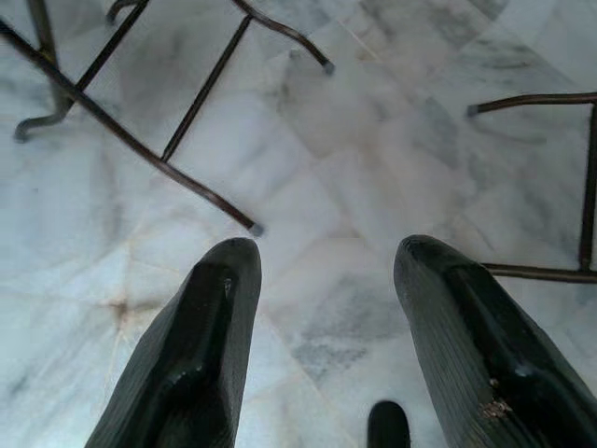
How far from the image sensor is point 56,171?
0.868m

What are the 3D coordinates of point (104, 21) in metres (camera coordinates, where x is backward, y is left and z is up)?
(-1.023, 0.541, 0.562)

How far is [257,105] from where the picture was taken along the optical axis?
92.1cm

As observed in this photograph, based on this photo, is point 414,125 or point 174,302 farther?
point 414,125

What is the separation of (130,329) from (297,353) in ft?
1.072

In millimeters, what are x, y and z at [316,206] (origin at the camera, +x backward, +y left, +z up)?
(-839, -36, 42)

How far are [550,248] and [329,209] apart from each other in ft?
1.613

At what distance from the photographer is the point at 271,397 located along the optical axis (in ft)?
2.237

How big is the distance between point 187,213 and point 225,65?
1.341ft

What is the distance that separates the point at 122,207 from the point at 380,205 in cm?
57.4

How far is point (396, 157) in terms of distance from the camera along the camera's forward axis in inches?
34.68

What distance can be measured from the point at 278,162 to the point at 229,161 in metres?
0.112

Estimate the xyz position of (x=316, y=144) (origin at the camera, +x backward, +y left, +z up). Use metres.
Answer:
(-0.890, -0.038, 0.193)

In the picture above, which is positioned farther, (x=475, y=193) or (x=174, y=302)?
(x=475, y=193)

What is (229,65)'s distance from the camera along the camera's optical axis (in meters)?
0.961

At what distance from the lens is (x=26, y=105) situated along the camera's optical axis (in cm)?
93.6

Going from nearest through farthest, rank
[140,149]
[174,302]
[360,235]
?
[174,302]
[140,149]
[360,235]

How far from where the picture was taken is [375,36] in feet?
3.310

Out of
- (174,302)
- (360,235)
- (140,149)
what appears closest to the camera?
(174,302)

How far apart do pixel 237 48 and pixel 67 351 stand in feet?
2.648

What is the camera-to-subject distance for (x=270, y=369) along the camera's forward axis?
700 millimetres

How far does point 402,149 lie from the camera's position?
887mm

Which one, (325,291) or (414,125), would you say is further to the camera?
(414,125)
